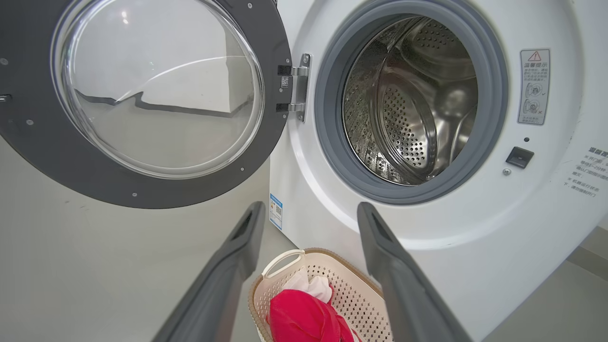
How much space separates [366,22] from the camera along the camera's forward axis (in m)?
0.371

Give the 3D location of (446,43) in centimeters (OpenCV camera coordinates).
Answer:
(36.8, -37.1, 57.4)

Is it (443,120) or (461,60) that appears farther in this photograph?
(443,120)

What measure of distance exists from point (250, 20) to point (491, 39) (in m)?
0.357

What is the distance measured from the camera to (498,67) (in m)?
0.267

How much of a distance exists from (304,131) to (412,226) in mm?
316

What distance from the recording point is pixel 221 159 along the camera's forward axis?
48.5 cm

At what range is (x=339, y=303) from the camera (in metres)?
0.566

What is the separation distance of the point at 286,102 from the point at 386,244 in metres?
0.478

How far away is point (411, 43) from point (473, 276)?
0.626 m

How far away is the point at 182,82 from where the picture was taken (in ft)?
1.241

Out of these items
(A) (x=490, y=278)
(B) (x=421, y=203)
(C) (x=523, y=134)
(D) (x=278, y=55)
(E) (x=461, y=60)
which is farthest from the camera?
(E) (x=461, y=60)

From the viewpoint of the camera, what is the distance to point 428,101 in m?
0.663

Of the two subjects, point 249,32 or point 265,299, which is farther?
point 265,299

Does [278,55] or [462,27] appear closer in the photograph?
[462,27]

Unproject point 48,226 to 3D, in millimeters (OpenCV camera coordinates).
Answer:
(-766, 113, 676)

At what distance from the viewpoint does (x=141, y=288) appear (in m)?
0.568

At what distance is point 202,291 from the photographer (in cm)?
6.5

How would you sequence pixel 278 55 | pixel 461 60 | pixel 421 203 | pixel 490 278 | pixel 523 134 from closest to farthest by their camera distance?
pixel 523 134, pixel 490 278, pixel 421 203, pixel 278 55, pixel 461 60

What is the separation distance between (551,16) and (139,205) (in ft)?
2.141

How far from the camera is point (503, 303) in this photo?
1.043ft

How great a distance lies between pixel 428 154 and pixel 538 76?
0.480 metres

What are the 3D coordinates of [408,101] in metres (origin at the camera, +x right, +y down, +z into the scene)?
(0.328, -0.270, 0.709)
